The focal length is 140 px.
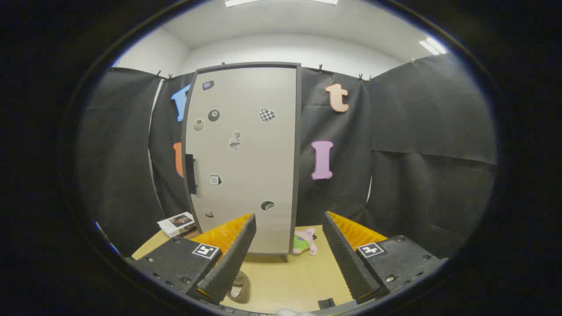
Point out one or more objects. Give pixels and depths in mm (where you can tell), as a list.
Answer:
- booklet [178,224]
- cabinet [243,158]: 424 mm
- dark handle [191,174]: 418 mm

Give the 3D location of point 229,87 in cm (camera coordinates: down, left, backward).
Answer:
(-28.2, 17.9, -38.2)

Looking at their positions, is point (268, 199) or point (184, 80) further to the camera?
point (184, 80)

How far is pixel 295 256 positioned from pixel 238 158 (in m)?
0.57

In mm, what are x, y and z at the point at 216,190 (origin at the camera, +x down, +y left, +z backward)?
(104, 230, -439)

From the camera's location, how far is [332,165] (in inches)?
42.87

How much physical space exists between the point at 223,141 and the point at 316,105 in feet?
2.76

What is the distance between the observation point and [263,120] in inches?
15.97

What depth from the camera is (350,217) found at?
3.298 feet

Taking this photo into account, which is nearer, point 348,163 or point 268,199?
point 268,199

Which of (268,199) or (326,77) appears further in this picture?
(326,77)

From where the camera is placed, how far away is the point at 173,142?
0.91m

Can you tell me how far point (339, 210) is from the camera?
3.681 feet

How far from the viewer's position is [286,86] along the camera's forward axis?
0.39 m

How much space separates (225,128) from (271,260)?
0.65m

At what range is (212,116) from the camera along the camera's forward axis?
0.40 m

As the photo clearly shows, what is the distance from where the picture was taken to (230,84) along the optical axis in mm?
380

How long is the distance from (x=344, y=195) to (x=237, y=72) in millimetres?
1163
